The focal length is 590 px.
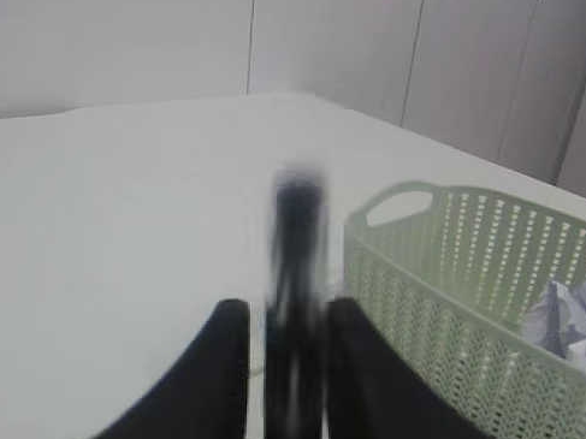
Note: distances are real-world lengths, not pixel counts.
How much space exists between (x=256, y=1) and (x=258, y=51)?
0.263 ft

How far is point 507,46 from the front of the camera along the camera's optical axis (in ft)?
4.553

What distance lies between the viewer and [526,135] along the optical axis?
1.592 m

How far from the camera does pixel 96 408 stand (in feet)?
1.063

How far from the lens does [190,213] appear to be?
55.8cm

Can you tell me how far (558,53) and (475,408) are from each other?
1.467 metres

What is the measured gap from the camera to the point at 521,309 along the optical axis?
0.427m

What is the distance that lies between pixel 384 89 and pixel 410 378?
1164mm

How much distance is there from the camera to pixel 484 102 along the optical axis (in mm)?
1424

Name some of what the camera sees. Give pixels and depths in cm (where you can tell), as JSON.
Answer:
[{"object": "dark pen", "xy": [297, 279]}, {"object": "green basket", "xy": [469, 315], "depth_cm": 27.9}]

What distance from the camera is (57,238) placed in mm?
489

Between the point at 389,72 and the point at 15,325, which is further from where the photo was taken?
the point at 389,72

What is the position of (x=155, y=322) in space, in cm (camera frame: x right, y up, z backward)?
(-9.2, -6.9, -39.8)

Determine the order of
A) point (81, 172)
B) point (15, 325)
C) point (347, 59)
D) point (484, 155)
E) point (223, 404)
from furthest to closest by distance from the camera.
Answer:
1. point (484, 155)
2. point (347, 59)
3. point (81, 172)
4. point (15, 325)
5. point (223, 404)

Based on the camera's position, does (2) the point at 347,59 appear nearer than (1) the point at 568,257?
No

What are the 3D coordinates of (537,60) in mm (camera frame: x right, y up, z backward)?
(610, 398, -1486)

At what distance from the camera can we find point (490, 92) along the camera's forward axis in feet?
4.658

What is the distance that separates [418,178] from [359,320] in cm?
60.8
